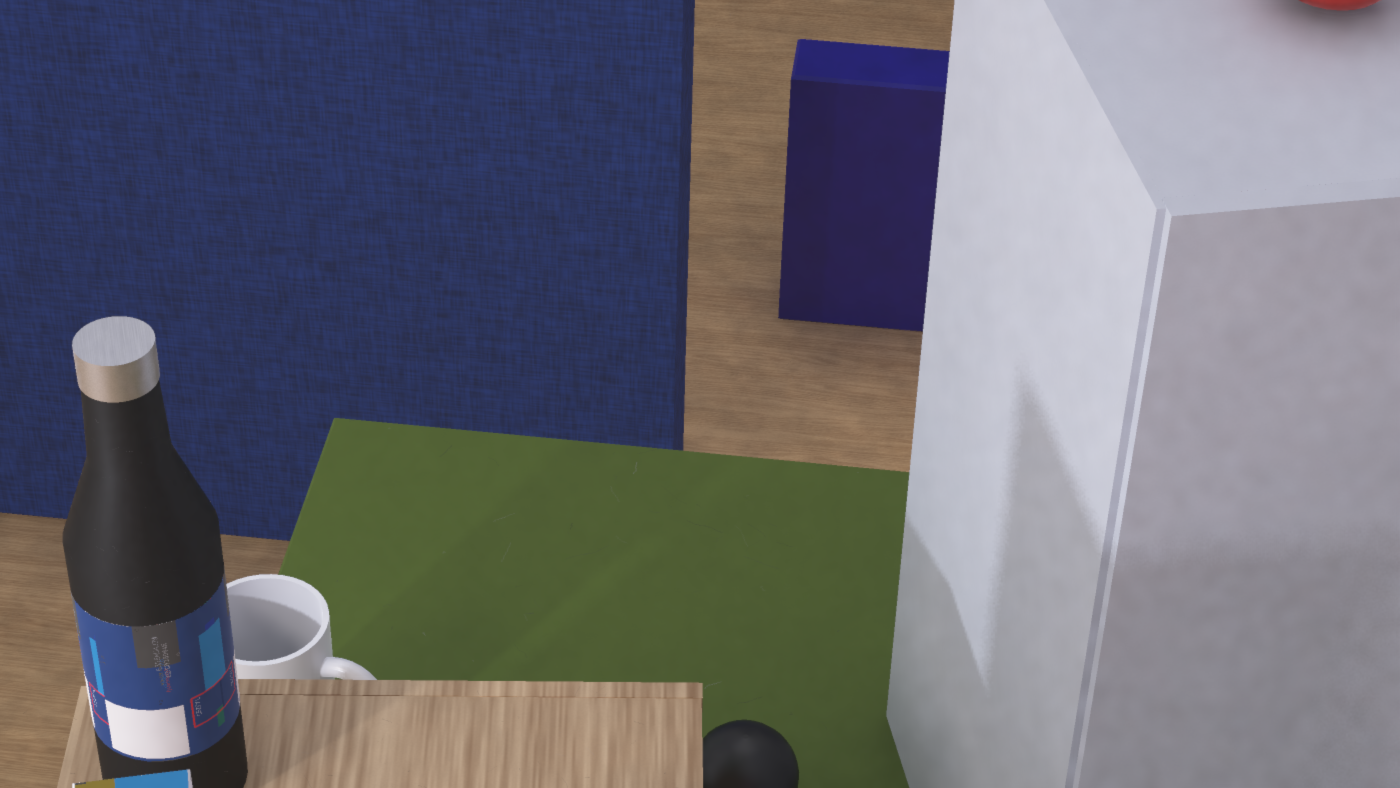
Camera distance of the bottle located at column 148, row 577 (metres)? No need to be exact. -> 1.0 metres
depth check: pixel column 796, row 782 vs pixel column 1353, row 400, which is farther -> Pixel column 796, row 782
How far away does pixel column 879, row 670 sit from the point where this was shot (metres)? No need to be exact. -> 1.5 metres
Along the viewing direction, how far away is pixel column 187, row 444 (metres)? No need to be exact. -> 2.8 metres
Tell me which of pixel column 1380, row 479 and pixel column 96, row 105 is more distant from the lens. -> Pixel column 96, row 105
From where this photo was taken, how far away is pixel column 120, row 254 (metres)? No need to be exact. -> 2.7 metres
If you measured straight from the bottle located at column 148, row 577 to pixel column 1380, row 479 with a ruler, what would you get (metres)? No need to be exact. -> 0.5 metres
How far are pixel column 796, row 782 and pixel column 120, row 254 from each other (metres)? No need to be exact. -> 1.5 metres
